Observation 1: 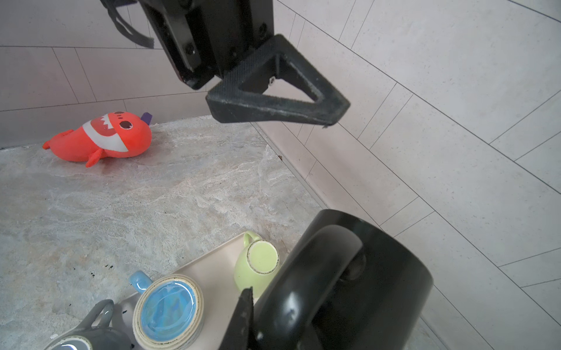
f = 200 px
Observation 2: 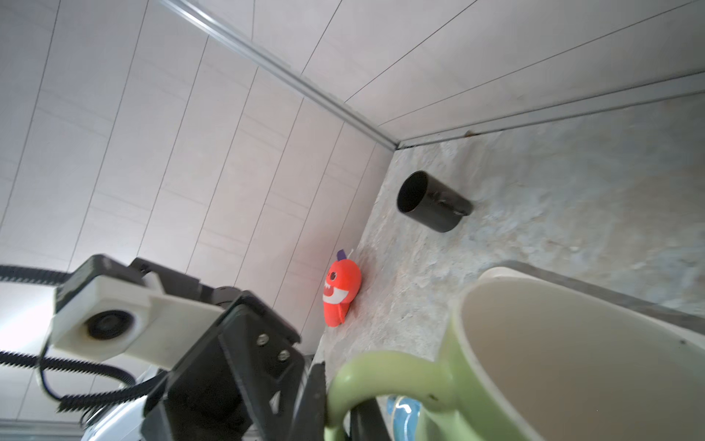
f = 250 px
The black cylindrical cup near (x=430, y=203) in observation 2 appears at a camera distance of 0.434 m.
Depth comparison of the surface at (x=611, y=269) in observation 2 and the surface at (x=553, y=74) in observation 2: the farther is the surface at (x=553, y=74) in observation 2.
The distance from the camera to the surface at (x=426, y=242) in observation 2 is 0.532 m.
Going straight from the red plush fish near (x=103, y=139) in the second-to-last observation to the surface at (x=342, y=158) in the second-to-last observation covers 0.569 m.
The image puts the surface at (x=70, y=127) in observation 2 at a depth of 0.564 m.
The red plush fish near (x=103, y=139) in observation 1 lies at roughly 0.438 m from the camera.
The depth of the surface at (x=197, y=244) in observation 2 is 0.693 m.
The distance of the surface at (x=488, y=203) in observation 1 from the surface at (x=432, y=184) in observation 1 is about 0.078 m.
